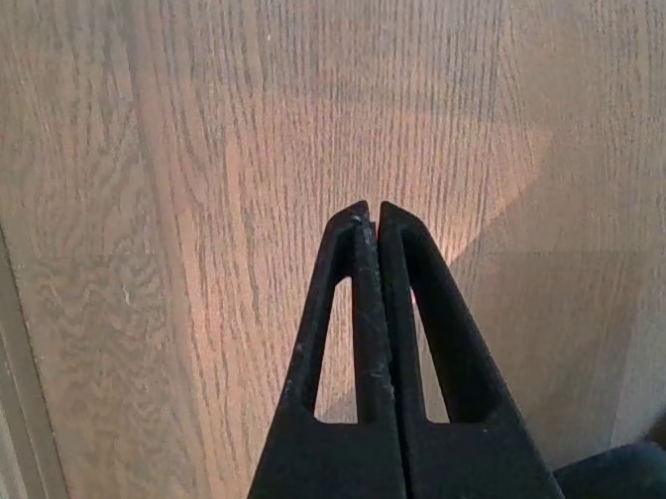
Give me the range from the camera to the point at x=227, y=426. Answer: Roughly 56.5 centimeters from the viewpoint.
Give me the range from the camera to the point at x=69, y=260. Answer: Roughly 49.5 centimeters from the viewpoint.
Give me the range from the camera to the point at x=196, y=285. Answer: Roughly 50.9 centimeters from the viewpoint.
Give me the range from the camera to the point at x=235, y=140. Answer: Roughly 46.4 centimeters from the viewpoint.
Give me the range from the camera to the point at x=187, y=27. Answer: Roughly 43.2 centimeters from the viewpoint.
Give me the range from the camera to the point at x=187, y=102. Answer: Roughly 45.2 centimeters from the viewpoint.
